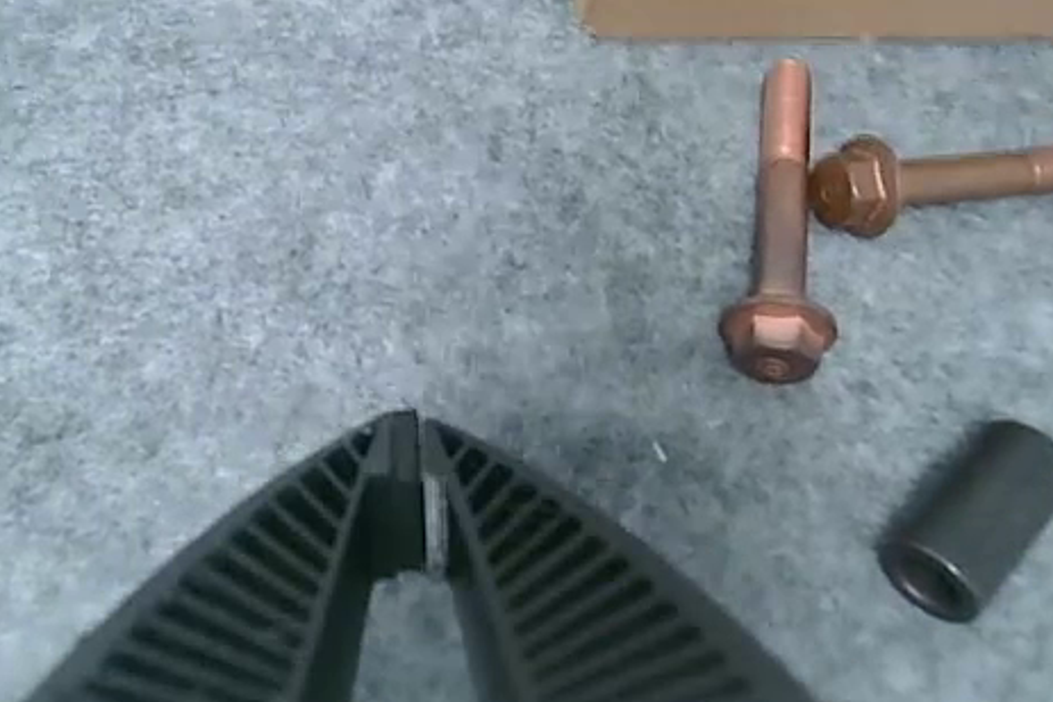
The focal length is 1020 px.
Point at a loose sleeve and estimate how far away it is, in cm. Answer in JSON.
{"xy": [981, 519], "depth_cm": 17.3}
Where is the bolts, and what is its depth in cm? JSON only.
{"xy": [776, 230], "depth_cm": 20.1}
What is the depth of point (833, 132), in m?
0.227
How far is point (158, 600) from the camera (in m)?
0.094
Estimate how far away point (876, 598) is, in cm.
18.1
